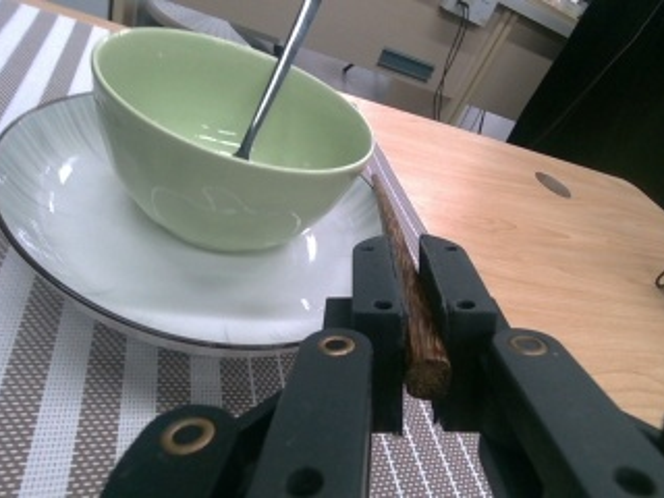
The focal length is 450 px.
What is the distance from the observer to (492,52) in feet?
5.14

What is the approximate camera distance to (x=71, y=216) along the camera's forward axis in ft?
0.64

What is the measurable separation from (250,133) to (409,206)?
0.486 ft

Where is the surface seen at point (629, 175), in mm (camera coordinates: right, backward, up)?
(991, -1428, 245)

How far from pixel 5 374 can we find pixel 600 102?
1.65m

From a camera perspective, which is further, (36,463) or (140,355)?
(140,355)

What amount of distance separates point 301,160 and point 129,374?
143 mm

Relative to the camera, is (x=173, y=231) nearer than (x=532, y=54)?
Yes

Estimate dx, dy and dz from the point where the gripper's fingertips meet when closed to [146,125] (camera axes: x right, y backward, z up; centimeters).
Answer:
(-7.8, -4.0, 4.8)

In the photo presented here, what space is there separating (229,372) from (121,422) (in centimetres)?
4.1

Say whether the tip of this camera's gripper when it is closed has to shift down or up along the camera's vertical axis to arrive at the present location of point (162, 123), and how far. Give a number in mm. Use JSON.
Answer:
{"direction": "up", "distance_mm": 70}

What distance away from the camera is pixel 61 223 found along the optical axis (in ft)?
0.62

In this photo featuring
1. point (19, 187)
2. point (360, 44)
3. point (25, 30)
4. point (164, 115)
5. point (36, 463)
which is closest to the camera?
point (36, 463)

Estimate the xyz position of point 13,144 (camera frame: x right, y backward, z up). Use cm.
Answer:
(-12.6, -18.6, 4.2)

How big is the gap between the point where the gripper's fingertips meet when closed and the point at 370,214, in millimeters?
146

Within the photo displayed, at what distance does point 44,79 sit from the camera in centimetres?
28.2

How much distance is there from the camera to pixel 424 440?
0.19 metres

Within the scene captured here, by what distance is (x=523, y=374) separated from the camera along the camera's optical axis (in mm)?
63

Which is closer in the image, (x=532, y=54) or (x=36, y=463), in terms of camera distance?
(x=36, y=463)

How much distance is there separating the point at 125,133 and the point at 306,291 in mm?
102

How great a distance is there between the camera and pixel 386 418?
81 mm

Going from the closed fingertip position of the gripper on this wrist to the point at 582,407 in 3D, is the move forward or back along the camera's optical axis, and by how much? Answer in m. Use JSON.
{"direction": "back", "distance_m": 0.057}

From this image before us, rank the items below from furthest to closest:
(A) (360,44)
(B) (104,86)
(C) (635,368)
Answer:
1. (A) (360,44)
2. (C) (635,368)
3. (B) (104,86)

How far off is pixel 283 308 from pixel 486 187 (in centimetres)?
29.0

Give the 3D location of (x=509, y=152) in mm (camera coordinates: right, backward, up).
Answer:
(217, -537, 118)

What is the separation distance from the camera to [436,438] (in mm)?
191

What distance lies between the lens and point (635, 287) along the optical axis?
0.39m
